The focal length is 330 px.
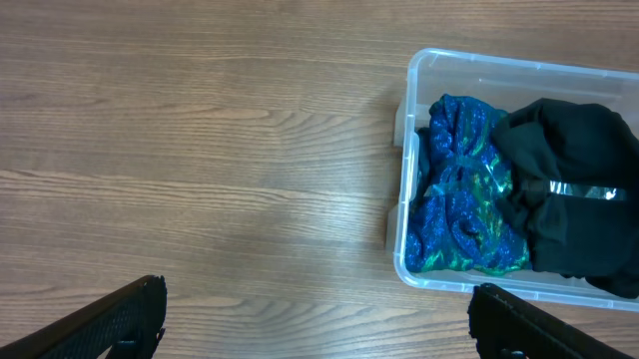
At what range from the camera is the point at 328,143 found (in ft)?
1.651

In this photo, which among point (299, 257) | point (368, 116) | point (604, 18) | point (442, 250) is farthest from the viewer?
point (604, 18)

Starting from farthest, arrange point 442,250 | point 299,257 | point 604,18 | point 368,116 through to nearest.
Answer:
point 604,18 > point 368,116 > point 299,257 > point 442,250

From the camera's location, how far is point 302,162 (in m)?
0.497

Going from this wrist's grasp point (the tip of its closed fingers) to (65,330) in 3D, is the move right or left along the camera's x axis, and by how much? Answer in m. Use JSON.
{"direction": "left", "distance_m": 0.047}

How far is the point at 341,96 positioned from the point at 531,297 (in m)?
0.367

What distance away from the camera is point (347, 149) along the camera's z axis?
503 mm

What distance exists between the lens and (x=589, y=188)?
35.4 centimetres

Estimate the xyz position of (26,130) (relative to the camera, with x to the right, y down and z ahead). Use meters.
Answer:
(-0.456, -0.078, 0.495)

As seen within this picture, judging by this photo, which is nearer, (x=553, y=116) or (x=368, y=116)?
(x=553, y=116)

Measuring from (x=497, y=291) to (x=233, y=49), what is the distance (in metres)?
0.536

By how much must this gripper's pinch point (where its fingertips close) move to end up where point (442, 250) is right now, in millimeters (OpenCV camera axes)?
(133, 43, 258)

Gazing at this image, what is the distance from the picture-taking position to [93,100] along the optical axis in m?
0.504

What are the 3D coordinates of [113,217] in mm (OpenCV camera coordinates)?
(-310, 56, 478)

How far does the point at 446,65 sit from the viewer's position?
1.298 ft

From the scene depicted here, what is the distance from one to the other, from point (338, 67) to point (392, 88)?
0.093 m

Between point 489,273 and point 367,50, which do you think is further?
point 367,50

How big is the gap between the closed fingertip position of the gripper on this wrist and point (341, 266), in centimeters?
39.2

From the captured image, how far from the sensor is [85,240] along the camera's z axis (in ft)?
1.549

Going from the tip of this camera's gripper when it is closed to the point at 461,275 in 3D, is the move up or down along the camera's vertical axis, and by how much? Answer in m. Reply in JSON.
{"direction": "down", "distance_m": 0.078}

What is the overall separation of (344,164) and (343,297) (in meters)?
0.197

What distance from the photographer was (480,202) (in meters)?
0.358

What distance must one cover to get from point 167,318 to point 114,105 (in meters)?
0.336

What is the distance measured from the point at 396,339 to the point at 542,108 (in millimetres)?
358

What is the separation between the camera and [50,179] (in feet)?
1.588

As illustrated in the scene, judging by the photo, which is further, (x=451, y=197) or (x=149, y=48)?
(x=149, y=48)

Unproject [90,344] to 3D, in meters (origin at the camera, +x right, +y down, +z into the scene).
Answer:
(-0.047, 0.033, 0.065)
